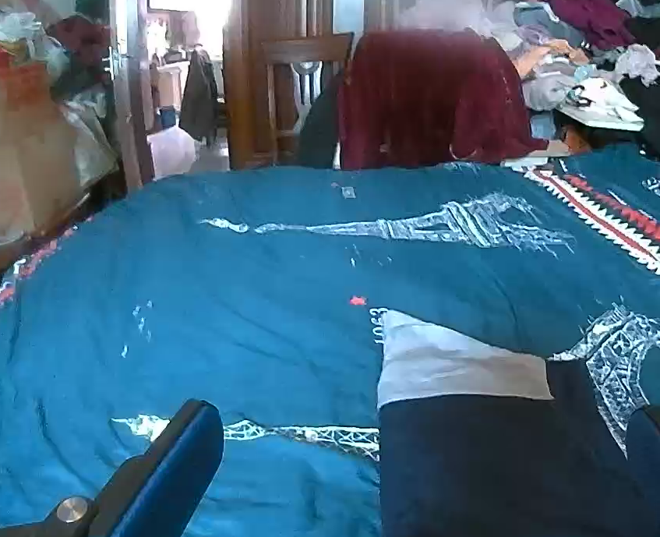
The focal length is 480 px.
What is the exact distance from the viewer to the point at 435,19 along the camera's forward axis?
1.79m

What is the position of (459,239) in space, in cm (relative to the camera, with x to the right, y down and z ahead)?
(26.9, -6.1, 98.0)

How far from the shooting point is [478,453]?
44.8 cm

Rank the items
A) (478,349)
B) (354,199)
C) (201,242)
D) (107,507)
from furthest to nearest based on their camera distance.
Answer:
(354,199)
(201,242)
(478,349)
(107,507)

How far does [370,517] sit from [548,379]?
29.0cm

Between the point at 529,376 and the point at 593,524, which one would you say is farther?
the point at 529,376

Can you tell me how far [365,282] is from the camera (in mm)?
835

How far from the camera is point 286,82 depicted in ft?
7.05

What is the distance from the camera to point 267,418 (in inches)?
21.95

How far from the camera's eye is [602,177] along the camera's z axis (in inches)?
49.09

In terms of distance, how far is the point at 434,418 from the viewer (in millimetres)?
498

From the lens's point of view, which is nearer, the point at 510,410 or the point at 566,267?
the point at 510,410

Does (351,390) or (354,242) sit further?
(354,242)

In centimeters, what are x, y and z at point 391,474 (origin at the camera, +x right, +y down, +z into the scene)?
(5.6, 20.6, 45.1)

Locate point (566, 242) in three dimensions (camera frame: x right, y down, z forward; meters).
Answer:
(0.480, -0.056, 0.898)

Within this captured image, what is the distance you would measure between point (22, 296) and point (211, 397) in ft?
1.71

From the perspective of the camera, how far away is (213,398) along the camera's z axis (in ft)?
1.93

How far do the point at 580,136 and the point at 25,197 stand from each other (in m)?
2.08

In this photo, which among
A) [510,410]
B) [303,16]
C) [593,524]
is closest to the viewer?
[593,524]

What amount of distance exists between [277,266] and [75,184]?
1479mm

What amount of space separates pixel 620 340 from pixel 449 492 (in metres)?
0.38

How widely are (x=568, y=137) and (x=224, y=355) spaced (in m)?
1.54

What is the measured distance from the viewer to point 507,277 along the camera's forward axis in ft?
2.63
